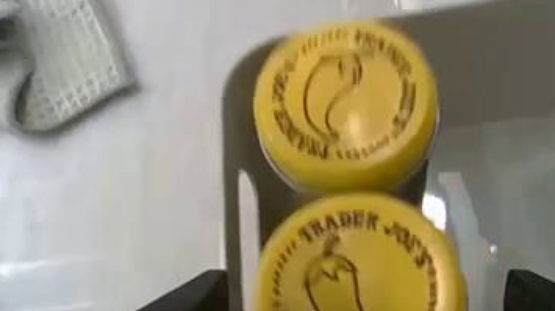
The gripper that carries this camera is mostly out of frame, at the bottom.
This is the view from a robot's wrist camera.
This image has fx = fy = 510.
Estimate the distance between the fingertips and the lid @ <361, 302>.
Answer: Estimated at 4 mm.
